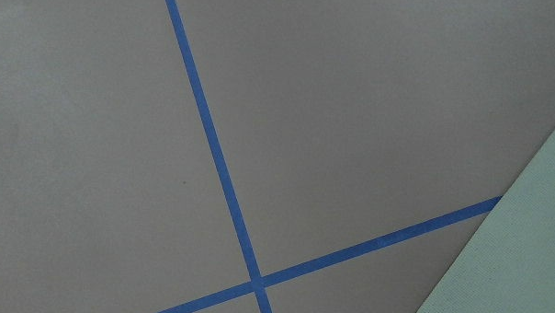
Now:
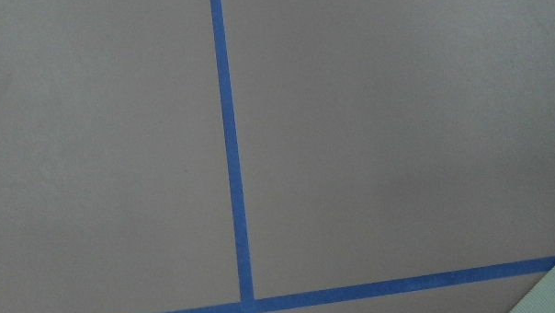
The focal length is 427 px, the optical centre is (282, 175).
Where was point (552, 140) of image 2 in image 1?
[484, 100]
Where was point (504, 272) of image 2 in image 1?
[455, 218]
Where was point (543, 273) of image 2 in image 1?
[486, 214]
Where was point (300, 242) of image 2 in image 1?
[289, 224]
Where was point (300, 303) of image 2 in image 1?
[297, 273]
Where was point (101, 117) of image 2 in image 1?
[103, 149]
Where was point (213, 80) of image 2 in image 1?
[191, 99]
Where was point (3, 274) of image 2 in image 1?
[55, 295]
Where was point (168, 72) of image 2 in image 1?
[151, 99]
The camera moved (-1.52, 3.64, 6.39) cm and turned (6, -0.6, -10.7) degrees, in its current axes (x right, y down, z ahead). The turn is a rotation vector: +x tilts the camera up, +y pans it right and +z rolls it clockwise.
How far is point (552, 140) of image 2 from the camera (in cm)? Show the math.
In image 1: (484, 100)
Lens distortion: small
Without the rotation = (484, 100) rotated by (-6, 0.6, 10.7) degrees = (494, 184)
Disparity in x = 494 - 552 = -58 px
Pixels from centre = 494 - 282 = 212 px
Depth = (focal length * move right - pixels from centre * move ahead) / disparity = (427 * (-1.52) - 212 * 6.39) / (-58) = (-649.04 - 1354.68) / (-58) = -2003.72 / (-58) = 34.5 cm
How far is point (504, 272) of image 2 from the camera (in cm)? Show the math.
In image 1: (455, 218)
Lens distortion: small
Without the rotation = (455, 218) rotated by (-6, 0.6, 10.7) degrees = (448, 297)
Disparity in x = 448 - 504 = -56 px
Pixels from centre = 448 - 282 = 166 px
Depth = (focal length * move right - pixels from centre * move ahead) / disparity = (427 * (-1.52) - 166 * 6.39) / (-56) = (-649.04 - 1060.74) / (-56) = -1709.78 / (-56) = 30.5 cm
